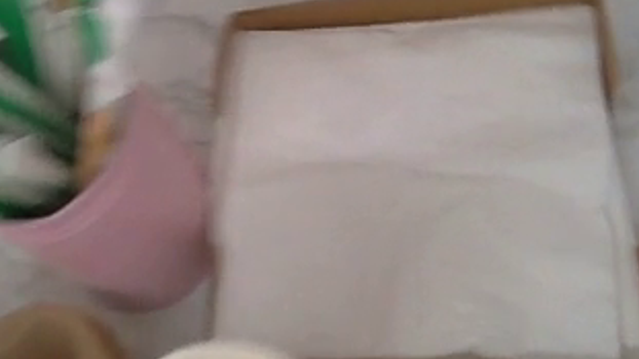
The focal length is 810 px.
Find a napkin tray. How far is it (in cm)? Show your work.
Position in the image: (432, 185)
Endpoints: (214, 179), (621, 173)
Size in the image = √((621 − 214)² + (179 − 173)²) = 407 px
Physical size ≈ 21.0 cm
Depth = focal length × physical size / size in the image = 810 × 21.0 / 407 = 41.8 cm
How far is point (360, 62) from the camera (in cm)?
47.0
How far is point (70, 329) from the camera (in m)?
0.41
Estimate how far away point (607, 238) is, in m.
0.39
